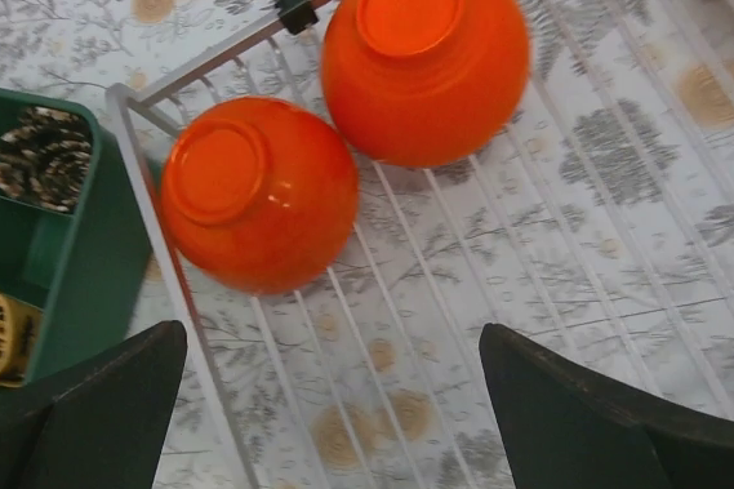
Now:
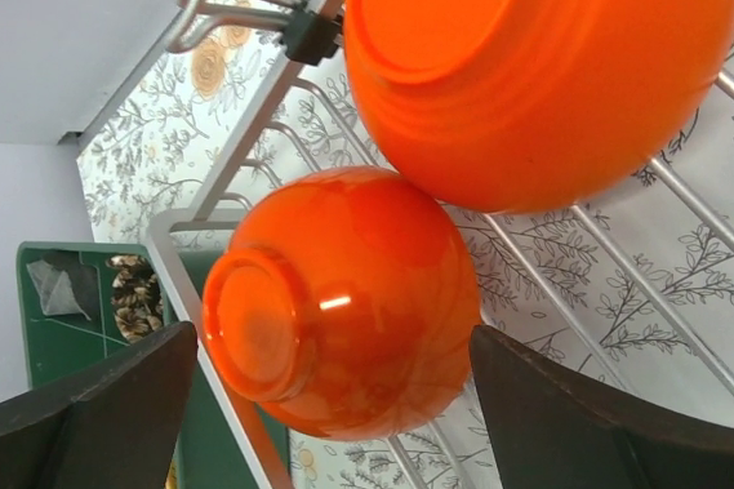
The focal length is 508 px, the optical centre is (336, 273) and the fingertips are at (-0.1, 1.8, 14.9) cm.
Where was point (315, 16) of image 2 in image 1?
[307, 1]
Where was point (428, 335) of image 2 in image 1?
[321, 229]
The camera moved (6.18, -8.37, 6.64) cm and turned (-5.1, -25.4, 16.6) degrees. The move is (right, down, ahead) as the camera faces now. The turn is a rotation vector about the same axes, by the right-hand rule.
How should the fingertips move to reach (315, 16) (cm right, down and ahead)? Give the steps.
Match in image 1: (307, 1)
Lens distortion: small
With the camera's turn undone = (307, 1) rotated by (5.1, 25.4, -16.6) degrees = (449, -85)
Parallax in x = 449 - 315 = 134 px
Pixels from centre = 449 - 336 = 113 px
Depth = (focal length * move right - pixels from centre * move ahead) / parallax = (508 * 6.18 - 113 * 6.64) / 134 = (3139.44 - 750.32) / 134 = 2389.12 / 134 = 17.8 cm
Right of the camera = (x - centre x) * depth / focal length = (315 - 336) * 17.8 / 508 = -0.7 cm
Down from the camera = (y - centre y) * depth / focal length = (16 - 273) * 17.8 / 508 = -9.0 cm
Offset = (right, down, depth) - fingertips = (-0.7, -9.0, 17.8) - (-0.1, 1.8, 14.9) = (-0.6, -10.8, 2.9) cm
Between the fingers? no
